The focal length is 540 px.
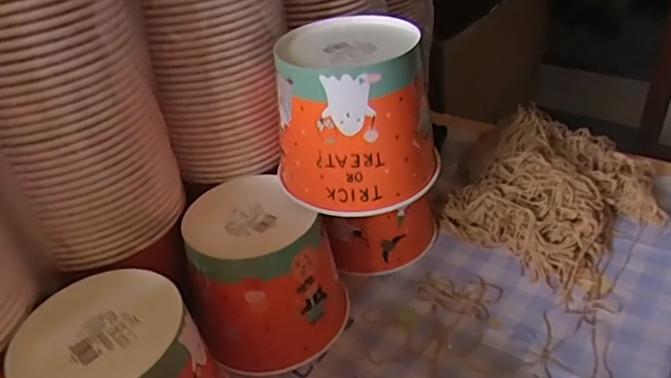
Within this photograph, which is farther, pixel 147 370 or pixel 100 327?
pixel 100 327

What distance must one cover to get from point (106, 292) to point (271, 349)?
15.9 cm

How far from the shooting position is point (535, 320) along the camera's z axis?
0.557 metres

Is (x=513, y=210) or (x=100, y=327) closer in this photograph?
(x=100, y=327)

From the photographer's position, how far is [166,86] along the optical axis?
502 millimetres

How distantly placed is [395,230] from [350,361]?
0.153 m

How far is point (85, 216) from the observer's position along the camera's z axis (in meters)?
0.444

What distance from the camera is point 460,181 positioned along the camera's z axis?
74.9cm

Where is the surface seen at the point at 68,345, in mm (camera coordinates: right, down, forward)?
(-205, 120, 412)

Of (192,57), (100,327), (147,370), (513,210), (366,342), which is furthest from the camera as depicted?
(513,210)

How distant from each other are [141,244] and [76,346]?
9.9cm

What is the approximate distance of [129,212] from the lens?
45.9 cm

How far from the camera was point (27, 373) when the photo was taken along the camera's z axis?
0.384 m

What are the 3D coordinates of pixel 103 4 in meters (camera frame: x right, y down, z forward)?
(-0.168, -0.134, 0.384)

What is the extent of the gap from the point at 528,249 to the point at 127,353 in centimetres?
43.4

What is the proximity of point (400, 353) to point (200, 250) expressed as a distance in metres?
0.219

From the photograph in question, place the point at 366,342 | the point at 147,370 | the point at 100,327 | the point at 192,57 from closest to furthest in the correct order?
the point at 147,370
the point at 100,327
the point at 192,57
the point at 366,342

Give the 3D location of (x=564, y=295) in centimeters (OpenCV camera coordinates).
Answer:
(24.1, 11.2, 58.0)

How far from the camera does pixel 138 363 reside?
0.386m

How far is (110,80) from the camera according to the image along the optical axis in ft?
1.334

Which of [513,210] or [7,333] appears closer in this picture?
[7,333]

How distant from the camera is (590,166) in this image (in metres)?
0.701

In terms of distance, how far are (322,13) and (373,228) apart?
9.69 inches
